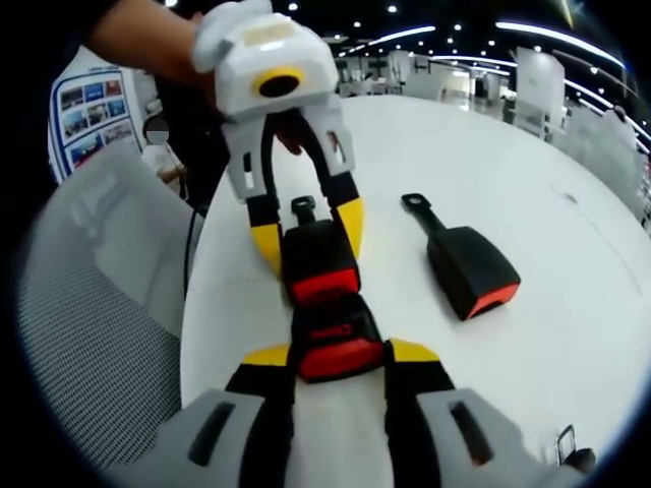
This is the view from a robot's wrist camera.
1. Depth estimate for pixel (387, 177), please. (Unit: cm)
27.7 centimetres
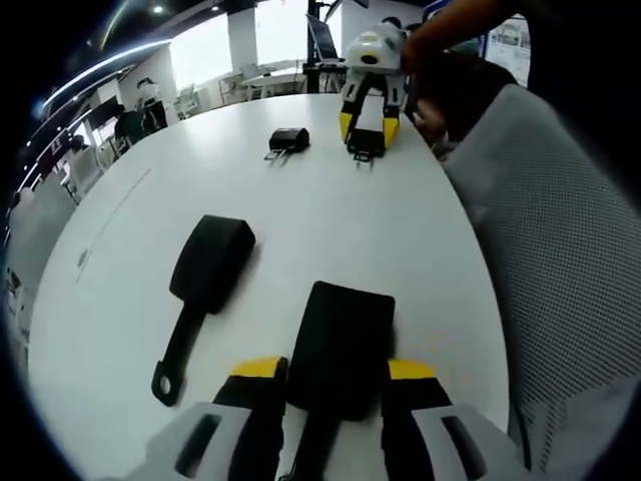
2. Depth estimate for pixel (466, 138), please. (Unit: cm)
21.9 centimetres
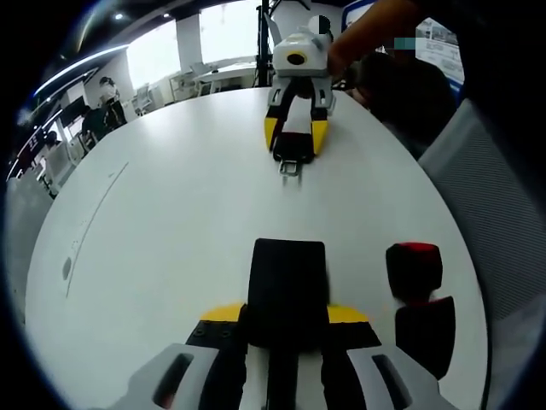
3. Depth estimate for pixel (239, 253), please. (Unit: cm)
15.1 centimetres
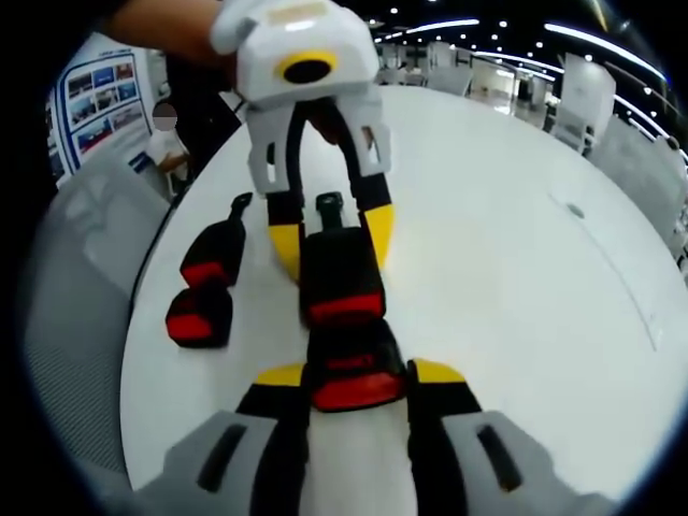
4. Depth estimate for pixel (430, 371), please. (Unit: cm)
9.0 centimetres
